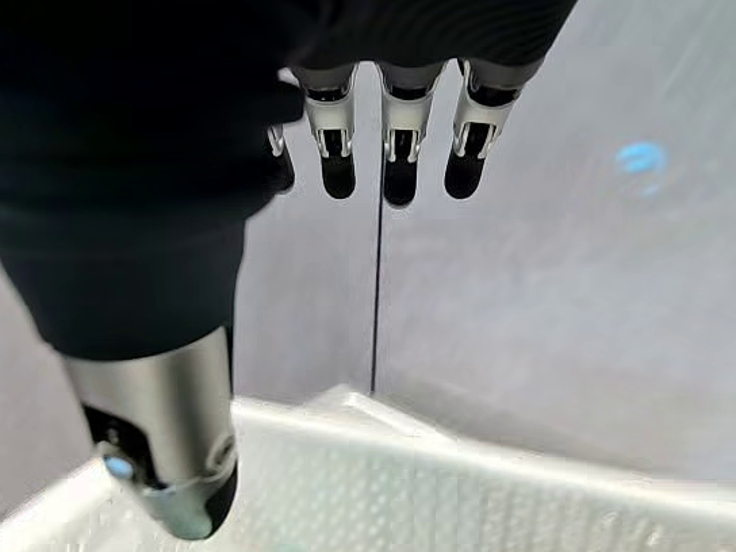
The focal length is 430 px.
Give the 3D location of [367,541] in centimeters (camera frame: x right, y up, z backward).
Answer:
(-0.1, -20.0, -30.9)

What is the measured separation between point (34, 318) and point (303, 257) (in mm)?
644

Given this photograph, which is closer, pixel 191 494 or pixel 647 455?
pixel 191 494

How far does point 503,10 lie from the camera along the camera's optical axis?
0.256 ft

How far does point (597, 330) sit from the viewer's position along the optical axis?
442 millimetres

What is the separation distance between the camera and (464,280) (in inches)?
20.97

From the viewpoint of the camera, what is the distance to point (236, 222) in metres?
0.065

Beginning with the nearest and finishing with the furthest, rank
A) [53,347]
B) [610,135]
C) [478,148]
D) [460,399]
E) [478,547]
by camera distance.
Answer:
[53,347], [478,148], [478,547], [610,135], [460,399]

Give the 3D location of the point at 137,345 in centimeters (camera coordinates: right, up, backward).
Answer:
(-3.3, -1.0, -6.1)

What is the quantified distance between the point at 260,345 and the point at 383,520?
529 millimetres

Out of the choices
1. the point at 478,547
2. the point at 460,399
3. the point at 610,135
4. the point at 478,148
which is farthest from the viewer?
the point at 460,399

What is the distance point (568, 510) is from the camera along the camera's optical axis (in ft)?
0.869

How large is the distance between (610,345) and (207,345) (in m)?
0.463

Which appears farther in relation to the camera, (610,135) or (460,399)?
(460,399)

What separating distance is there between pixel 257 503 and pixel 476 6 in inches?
14.10

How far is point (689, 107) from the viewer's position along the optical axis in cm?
36.7

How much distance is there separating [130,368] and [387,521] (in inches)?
11.80

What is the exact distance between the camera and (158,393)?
64mm

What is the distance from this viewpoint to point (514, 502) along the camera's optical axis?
276 mm

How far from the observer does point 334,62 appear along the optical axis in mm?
86

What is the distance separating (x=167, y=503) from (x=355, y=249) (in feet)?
1.870

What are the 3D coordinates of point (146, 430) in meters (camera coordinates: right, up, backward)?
(-0.034, -0.024, -0.065)

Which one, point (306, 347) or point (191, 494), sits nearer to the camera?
point (191, 494)
